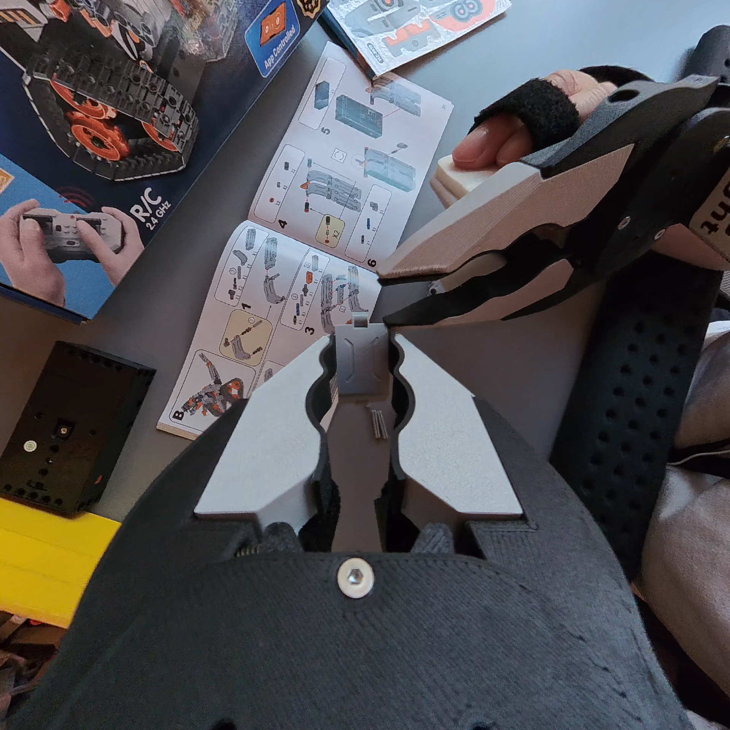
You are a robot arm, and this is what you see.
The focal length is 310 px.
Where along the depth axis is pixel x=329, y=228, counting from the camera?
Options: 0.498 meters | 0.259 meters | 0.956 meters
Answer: 0.259 meters
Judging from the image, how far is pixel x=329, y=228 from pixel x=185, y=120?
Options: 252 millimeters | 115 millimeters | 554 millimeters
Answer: 115 millimeters
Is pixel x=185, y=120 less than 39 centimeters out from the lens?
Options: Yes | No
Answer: Yes
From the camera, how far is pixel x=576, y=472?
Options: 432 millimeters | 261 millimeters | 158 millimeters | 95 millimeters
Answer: 261 millimeters
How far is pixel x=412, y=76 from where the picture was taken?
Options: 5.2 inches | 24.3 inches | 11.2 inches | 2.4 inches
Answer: 11.2 inches
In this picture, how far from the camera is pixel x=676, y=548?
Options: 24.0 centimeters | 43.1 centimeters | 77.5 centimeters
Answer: 24.0 centimeters
